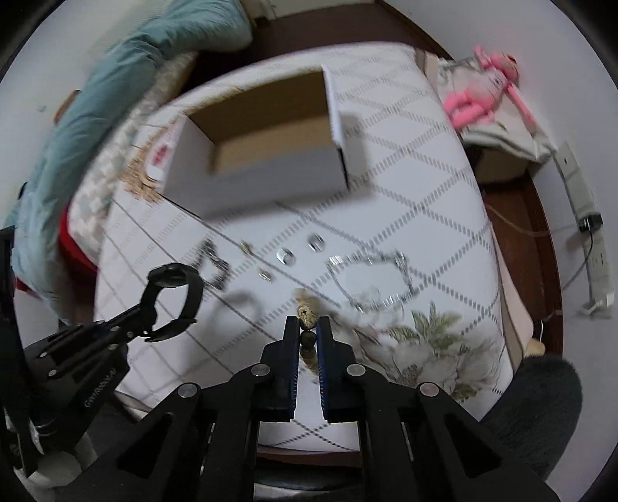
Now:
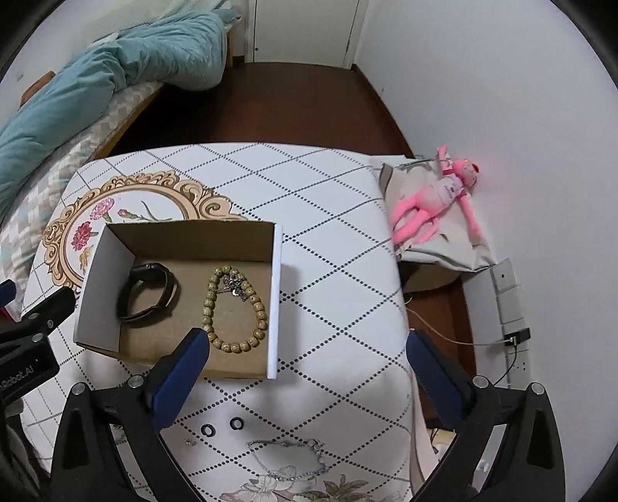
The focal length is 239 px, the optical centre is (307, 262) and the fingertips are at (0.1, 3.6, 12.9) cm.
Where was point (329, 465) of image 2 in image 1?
[417, 287]
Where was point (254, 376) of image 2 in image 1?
[328, 192]
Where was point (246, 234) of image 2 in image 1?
[300, 86]
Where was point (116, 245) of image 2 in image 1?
[195, 133]
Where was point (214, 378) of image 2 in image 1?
[289, 203]
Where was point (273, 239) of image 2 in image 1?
[325, 85]
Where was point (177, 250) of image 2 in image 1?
[246, 124]
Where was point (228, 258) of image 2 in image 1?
[289, 118]
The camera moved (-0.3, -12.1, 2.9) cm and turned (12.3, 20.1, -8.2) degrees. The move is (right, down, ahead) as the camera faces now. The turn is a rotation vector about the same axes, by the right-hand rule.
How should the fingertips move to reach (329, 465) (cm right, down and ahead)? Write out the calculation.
In image 1: (417, 287)
Lens distortion: too large to triangulate
Estimated depth: about 16.4 cm
Right of the camera: about 2.2 cm
Down from the camera: about 19.2 cm
Offset = (right, down, depth) - fingertips = (2.2, 19.2, 16.4) - (0.1, 3.6, 12.9) = (2.1, 15.6, 3.5) cm
Between the fingers? no
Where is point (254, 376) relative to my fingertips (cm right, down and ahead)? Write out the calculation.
In image 1: (328, 192)
Lens distortion: too large to triangulate
Estimated depth: about 18.6 cm
Right of the camera: about -4.5 cm
Down from the camera: about 9.8 cm
Offset = (right, down, depth) - fingertips = (-4.5, 9.8, 18.6) - (0.1, 3.6, 12.9) = (-4.6, 6.2, 5.7) cm
Between the fingers? no
